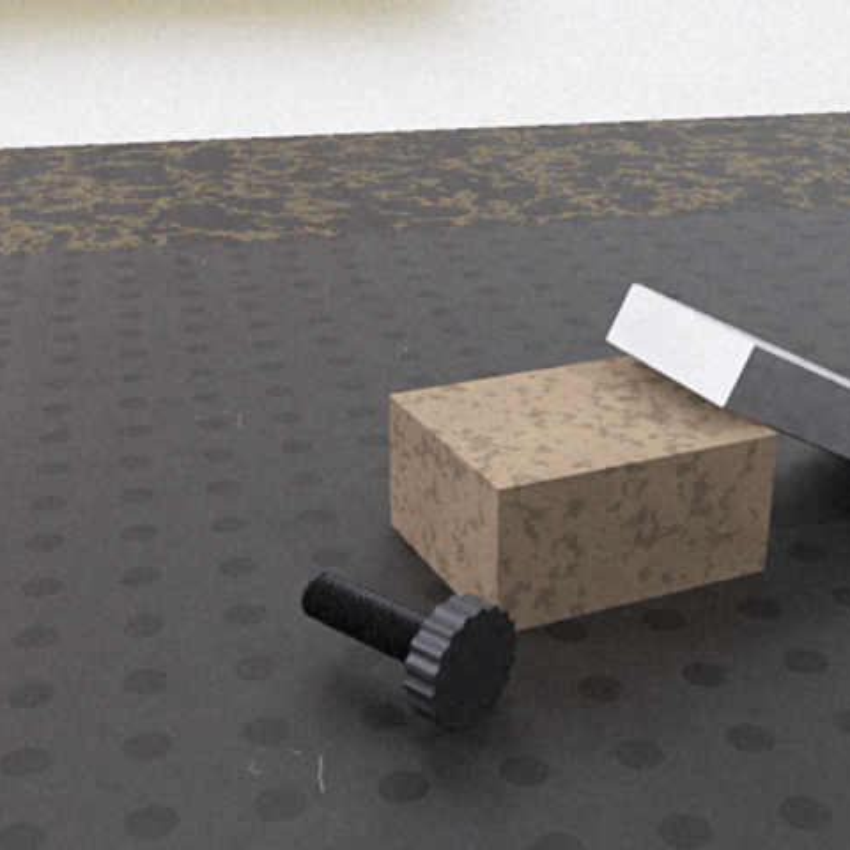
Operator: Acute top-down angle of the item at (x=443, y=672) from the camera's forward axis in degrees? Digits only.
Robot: 48
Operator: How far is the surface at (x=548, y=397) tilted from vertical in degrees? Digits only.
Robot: 90
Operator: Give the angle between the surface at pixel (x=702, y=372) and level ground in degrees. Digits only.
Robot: 63
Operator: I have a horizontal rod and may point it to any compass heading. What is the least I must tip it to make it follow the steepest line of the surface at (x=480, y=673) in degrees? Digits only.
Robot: 90
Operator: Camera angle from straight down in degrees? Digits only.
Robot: 67
